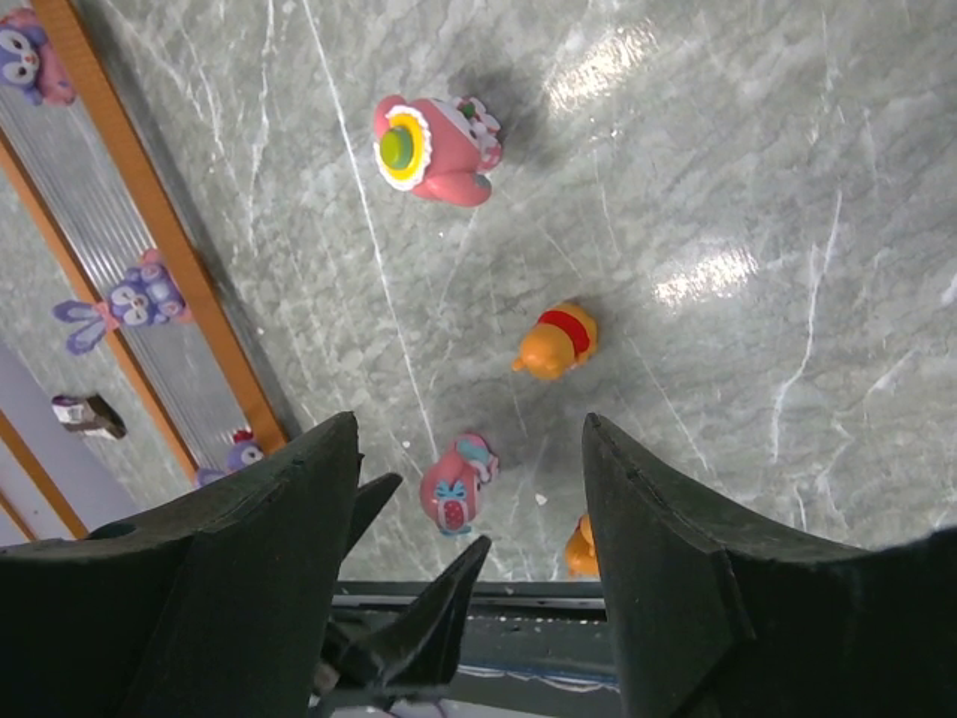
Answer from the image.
- How far forward along the gripper's axis does the orange toy seen at (x=559, y=343) sit relative to the gripper's fingertips?
- Projected onto the approach axis, the distance from the fingertips to the orange toy seen at (x=559, y=343) comes to 9.7 cm.
- Are the jaws nearer the pink toy seen at (x=437, y=148) or the small purple plastic unicorn toy seen at (x=144, y=299)?
- Of the pink toy seen at (x=437, y=148) and the small purple plastic unicorn toy seen at (x=144, y=299), the one closer to the gripper's fingertips is the pink toy.
- left/right distance from the fingertips to the orange toy seen at (x=559, y=343)
- Measured left/right from the fingertips, the orange toy seen at (x=559, y=343) sits 3.7 cm right.
